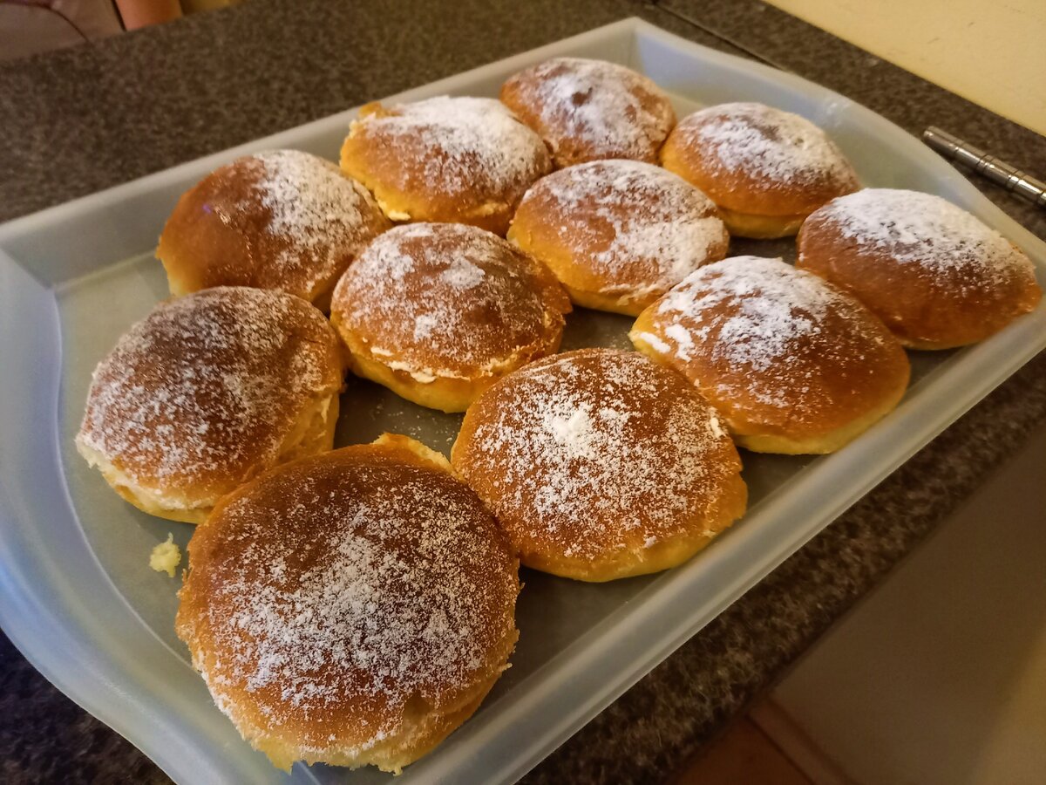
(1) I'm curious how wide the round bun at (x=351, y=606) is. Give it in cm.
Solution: Roughly 9.3 cm
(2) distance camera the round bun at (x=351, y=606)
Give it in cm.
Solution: Roughly 24.9 cm
